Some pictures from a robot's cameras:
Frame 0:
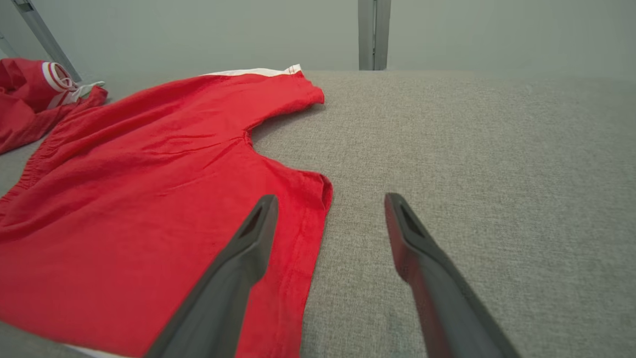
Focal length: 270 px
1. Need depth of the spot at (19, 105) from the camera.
roughly 12.3 inches
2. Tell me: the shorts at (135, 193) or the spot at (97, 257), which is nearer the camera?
the spot at (97, 257)
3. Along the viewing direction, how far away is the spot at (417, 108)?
roughly 11.1 inches
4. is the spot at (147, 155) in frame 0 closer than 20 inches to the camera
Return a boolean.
true
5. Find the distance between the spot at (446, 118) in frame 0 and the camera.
roughly 10.5 inches
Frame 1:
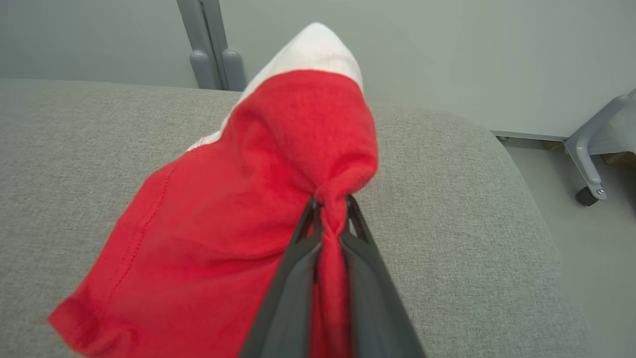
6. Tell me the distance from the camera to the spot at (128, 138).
roughly 9.4 inches
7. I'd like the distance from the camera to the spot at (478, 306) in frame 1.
roughly 7.7 inches
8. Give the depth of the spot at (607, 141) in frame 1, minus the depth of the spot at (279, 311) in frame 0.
21.2 inches
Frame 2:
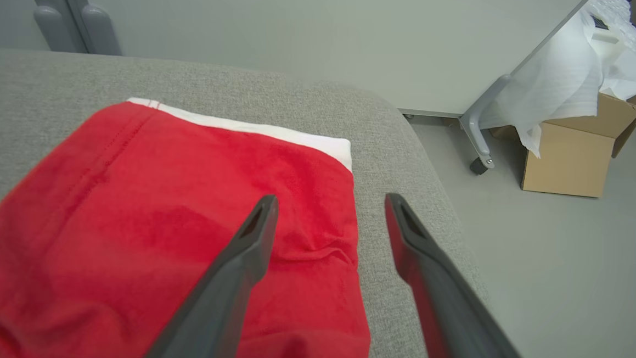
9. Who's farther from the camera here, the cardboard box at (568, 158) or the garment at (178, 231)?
the cardboard box
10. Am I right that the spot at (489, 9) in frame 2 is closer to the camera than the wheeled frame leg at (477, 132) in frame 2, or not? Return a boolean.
true
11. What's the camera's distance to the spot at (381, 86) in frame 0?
roughly 13.1 inches
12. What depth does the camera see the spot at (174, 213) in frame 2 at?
roughly 6.2 inches
